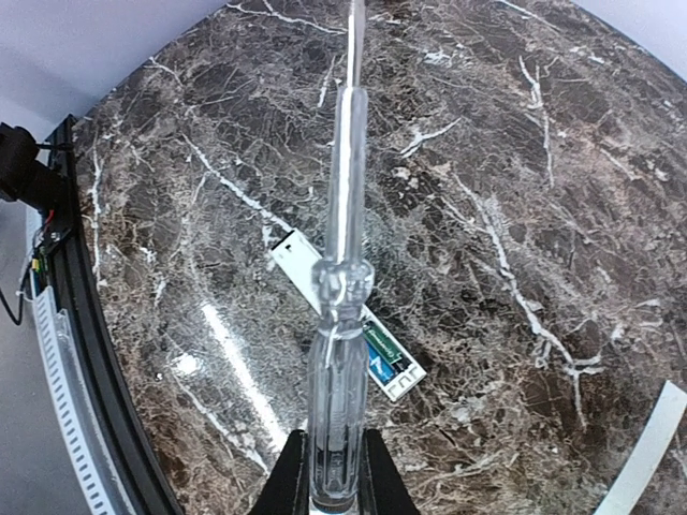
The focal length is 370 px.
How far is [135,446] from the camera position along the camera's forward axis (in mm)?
282

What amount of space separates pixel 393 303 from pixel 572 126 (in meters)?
0.243

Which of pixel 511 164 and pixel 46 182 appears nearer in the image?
pixel 511 164

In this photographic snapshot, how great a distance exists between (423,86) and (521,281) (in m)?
0.217

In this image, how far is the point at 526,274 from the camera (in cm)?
25.5

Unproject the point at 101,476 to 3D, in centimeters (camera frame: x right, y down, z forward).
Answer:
(-23.6, 22.3, 27.8)

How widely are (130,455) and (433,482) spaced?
0.273 m

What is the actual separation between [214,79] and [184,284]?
0.281 m

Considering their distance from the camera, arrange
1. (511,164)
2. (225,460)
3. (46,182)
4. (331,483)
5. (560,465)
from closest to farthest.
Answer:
(331,483) → (560,465) → (225,460) → (511,164) → (46,182)

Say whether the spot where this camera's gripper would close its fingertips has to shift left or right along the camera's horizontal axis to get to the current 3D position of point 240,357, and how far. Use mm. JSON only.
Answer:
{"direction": "left", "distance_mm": 76}

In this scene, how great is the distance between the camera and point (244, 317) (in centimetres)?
30.2

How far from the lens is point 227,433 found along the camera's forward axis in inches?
10.60

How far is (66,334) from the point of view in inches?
13.65

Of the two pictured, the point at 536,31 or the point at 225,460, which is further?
the point at 536,31

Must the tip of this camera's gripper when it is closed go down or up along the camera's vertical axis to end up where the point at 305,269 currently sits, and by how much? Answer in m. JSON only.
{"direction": "up", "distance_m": 0.043}

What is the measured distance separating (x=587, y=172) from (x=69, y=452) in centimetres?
59.7

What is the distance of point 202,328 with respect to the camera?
0.308 meters

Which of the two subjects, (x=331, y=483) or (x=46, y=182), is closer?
(x=331, y=483)

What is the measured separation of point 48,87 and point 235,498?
68.7 cm

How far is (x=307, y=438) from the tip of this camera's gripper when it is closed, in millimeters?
15

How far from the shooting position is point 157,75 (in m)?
0.483

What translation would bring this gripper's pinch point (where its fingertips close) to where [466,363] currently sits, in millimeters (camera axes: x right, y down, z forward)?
(95, 23, 152)

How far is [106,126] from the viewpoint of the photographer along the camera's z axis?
0.474 m

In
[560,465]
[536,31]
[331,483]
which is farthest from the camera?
[536,31]

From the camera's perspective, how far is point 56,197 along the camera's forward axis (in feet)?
1.387

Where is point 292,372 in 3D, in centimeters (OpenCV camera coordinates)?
(-3.2, 8.9, 27.5)

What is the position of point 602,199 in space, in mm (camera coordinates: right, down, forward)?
(232, -51, 255)
